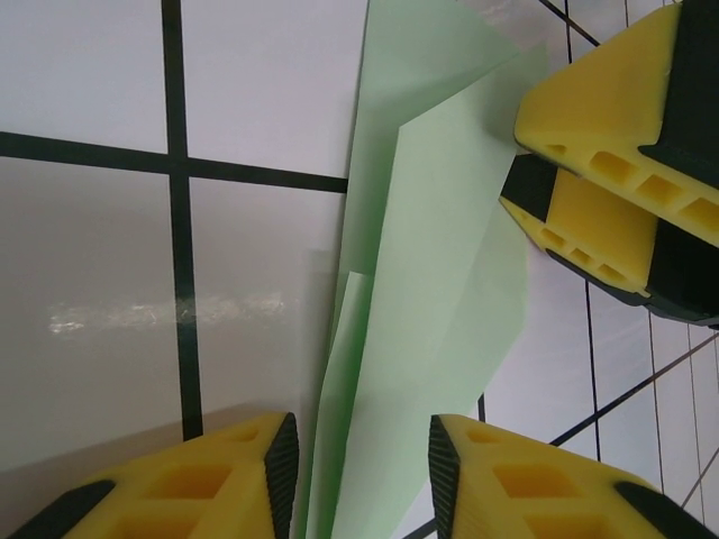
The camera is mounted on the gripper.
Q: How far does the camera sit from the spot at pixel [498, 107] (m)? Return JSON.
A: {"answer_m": 0.150}
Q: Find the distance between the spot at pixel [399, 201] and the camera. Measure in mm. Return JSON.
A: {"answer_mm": 125}
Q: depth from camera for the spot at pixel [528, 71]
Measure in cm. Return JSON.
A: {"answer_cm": 16.8}
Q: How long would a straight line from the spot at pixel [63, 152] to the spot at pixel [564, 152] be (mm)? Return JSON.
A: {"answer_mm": 114}
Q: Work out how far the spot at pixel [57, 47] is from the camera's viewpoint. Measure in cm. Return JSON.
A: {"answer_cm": 7.5}
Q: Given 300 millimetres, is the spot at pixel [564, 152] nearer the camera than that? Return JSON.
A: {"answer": true}
